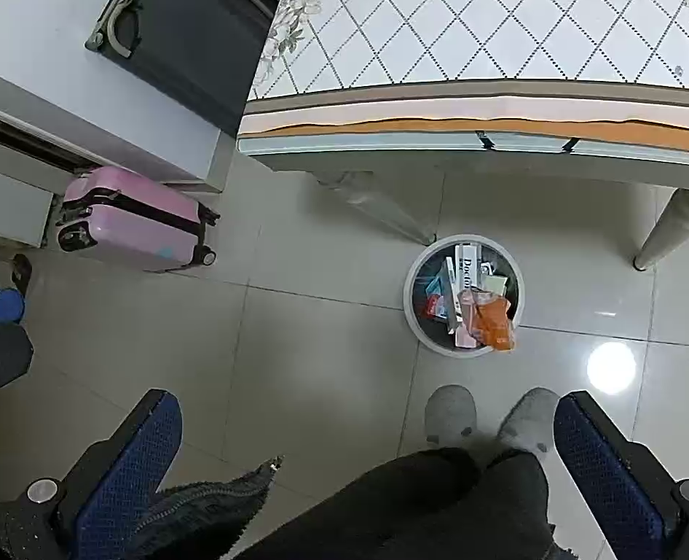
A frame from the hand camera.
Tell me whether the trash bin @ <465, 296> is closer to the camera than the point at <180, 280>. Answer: yes
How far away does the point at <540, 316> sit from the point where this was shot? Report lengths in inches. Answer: about 44.5 inches
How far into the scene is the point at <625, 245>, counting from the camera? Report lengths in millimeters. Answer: about 1064 millimeters
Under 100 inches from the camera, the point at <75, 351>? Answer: yes
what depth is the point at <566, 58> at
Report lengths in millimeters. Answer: about 428 millimeters
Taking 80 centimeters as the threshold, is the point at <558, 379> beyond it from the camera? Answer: yes
